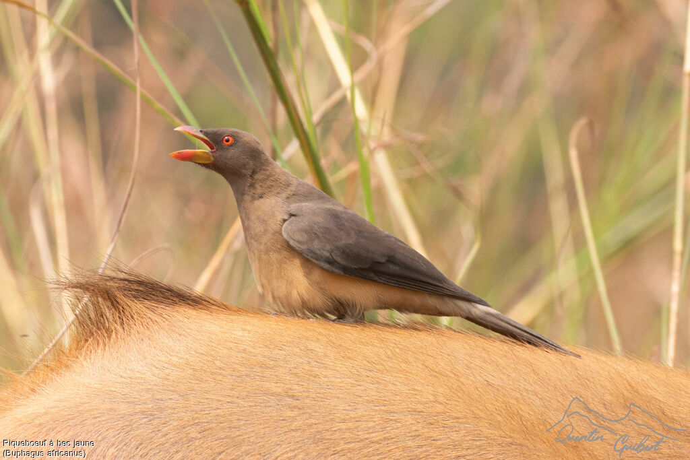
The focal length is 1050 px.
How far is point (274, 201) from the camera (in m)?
0.490
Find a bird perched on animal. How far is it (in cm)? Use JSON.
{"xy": [331, 248], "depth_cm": 46.7}
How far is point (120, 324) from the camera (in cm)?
41.5
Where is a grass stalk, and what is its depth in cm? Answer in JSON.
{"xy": [591, 234], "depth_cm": 58.3}
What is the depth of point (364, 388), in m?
0.378
